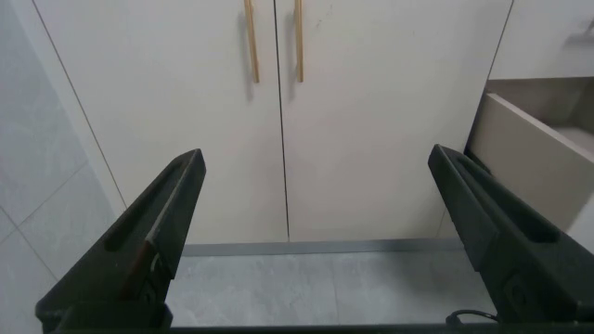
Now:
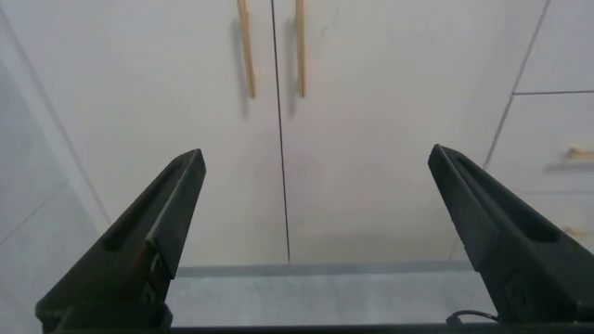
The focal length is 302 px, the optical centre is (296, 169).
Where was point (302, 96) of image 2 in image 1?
[300, 81]
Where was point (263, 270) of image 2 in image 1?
[264, 250]
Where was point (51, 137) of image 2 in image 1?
[73, 121]
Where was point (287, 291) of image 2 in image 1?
[287, 269]
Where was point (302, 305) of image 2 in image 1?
[301, 282]
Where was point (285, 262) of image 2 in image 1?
[285, 240]
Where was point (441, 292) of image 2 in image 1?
[430, 269]
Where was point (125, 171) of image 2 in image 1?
[140, 152]
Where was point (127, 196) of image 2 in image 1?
[140, 176]
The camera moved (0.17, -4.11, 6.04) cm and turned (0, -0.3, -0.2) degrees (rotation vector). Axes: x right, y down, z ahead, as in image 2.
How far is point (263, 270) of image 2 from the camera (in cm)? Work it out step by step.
Match in image 1: (264, 250)
Lens distortion: small
Without the rotation = (264, 250) rotated by (0, 0.3, 0.2) degrees = (265, 250)
Shift in y = 250 - 270 = -20 px
Pixels from centre = 250 - 169 = 81 px
Depth = (focal length * move down - pixels from centre * move ahead) / shift = (302 * (-4.11) - 81 * 6.04) / (-20) = (-1241.22 - 489.24) / (-20) = -1730.46 / (-20) = 86.5 cm
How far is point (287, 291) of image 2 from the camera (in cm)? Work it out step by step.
Match in image 1: (287, 269)
Lens distortion: small
Without the rotation = (287, 269) rotated by (0, 0.3, 0.2) degrees = (288, 269)
Shift in y = 269 - 291 = -22 px
Pixels from centre = 269 - 169 = 100 px
Depth = (focal length * move down - pixels from centre * move ahead) / shift = (302 * (-4.11) - 100 * 6.04) / (-22) = (-1241.22 - 604) / (-22) = -1845.22 / (-22) = 83.9 cm
